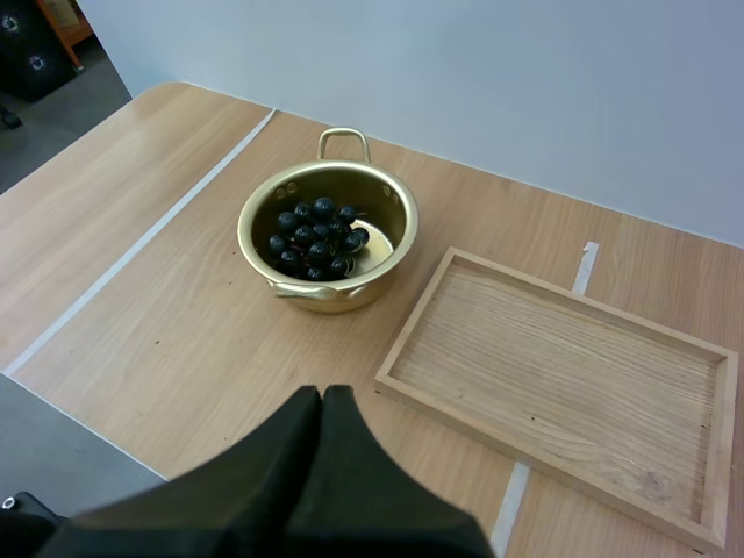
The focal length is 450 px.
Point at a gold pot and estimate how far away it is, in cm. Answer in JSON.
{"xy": [360, 185], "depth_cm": 46.9}
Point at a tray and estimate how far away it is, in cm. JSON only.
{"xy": [610, 401], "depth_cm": 37.0}
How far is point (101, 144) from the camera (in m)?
0.61
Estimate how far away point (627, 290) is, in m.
0.44
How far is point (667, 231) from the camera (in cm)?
48.3
